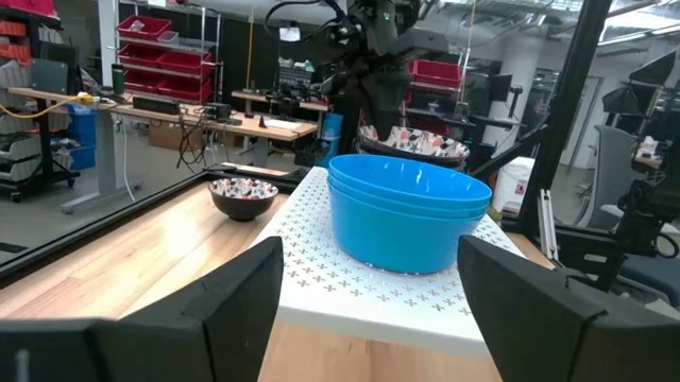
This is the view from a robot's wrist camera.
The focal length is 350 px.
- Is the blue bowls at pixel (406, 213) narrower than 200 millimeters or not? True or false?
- True.
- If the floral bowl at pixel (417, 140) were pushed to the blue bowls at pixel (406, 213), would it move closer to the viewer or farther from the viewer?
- Closer.
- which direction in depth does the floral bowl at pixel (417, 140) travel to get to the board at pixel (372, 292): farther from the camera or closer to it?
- Closer.
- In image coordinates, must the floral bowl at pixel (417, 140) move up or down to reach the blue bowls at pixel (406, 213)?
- Down.
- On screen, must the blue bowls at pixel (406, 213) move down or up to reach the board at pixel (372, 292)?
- Down.
